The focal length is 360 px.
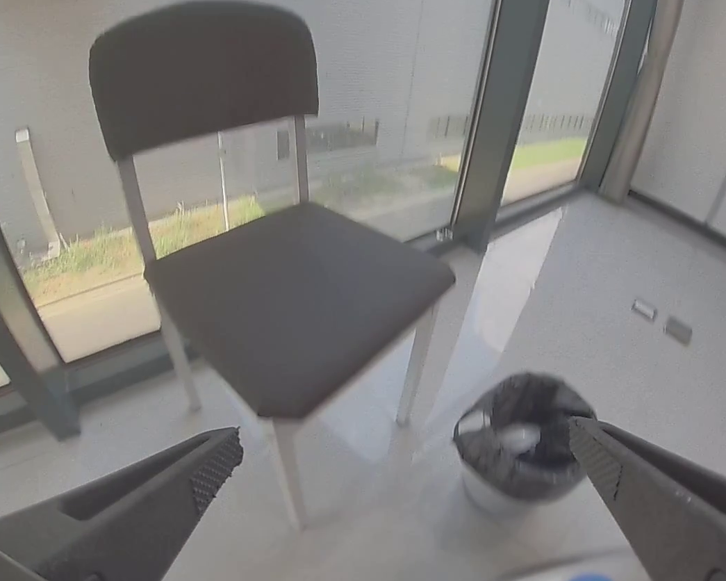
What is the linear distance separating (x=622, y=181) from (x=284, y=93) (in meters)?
2.50

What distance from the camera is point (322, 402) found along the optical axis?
1.285 ft

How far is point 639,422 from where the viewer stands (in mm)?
844

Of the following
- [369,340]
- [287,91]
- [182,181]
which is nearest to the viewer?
[369,340]

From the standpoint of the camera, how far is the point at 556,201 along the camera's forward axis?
6.745 ft

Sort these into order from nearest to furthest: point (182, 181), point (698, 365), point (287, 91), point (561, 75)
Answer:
point (287, 91) < point (182, 181) < point (698, 365) < point (561, 75)

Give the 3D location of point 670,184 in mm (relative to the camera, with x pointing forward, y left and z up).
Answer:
(1991, -2240, 725)

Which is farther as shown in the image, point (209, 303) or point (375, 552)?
point (375, 552)

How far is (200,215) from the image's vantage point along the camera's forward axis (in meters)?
0.80

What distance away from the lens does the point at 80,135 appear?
1.812 ft

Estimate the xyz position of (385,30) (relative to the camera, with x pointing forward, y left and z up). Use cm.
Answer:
(81.1, -5.1, 69.3)

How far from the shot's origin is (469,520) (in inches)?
26.11

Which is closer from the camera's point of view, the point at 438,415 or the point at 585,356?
the point at 438,415

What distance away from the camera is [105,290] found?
2.501 feet

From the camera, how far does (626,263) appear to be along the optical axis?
1.54 meters

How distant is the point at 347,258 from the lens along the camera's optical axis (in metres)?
0.57

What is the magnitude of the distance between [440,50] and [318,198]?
0.61 m

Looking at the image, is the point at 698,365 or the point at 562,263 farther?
the point at 562,263

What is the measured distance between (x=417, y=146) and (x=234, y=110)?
2.486 feet

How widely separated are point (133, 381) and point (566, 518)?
1.09 metres

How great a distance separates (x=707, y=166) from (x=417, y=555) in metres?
2.86

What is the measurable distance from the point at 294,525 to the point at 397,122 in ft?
3.52

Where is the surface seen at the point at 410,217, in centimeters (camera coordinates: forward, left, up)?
(132.0, -17.7, 27.1)
